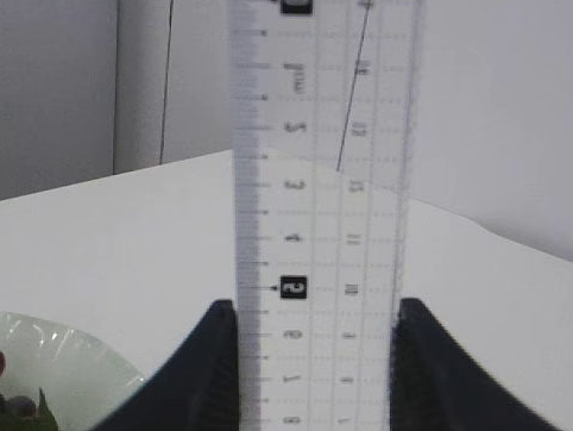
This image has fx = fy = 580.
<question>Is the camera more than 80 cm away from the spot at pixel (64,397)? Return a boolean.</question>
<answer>False</answer>
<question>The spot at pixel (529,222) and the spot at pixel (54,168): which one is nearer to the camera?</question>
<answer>The spot at pixel (529,222) sits closer.</answer>
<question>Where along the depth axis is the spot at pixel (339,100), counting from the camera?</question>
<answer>9.6 cm from the camera.</answer>
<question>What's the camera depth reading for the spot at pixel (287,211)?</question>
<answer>About 10.3 cm from the camera.</answer>
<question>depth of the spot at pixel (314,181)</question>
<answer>Approximately 10.1 cm.</answer>
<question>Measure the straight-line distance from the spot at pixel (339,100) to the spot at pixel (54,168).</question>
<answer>Approximately 116.4 cm.</answer>
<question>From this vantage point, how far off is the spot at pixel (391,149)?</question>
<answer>Around 9.9 cm.</answer>
